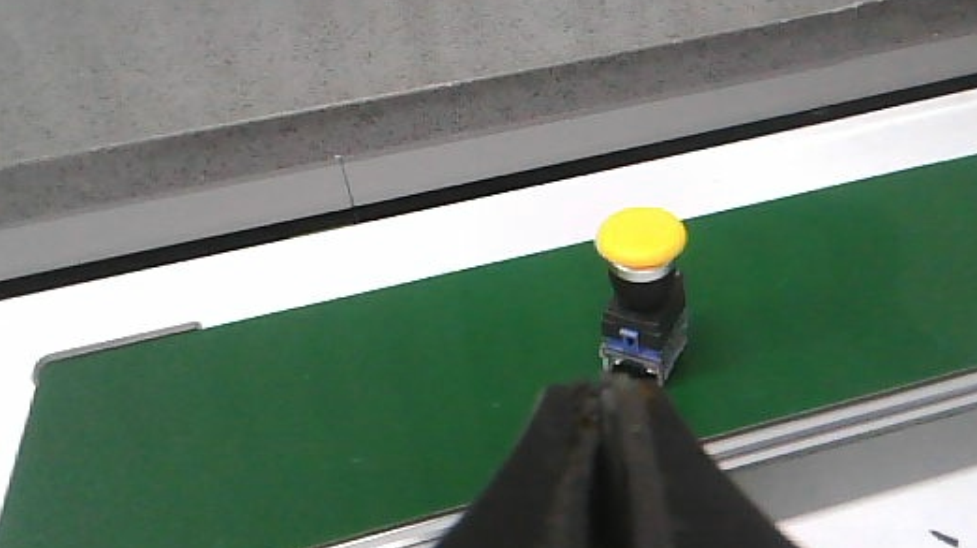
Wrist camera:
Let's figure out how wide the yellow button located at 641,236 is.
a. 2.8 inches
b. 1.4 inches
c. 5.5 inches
b

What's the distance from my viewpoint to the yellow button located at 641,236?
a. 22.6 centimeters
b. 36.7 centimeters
b

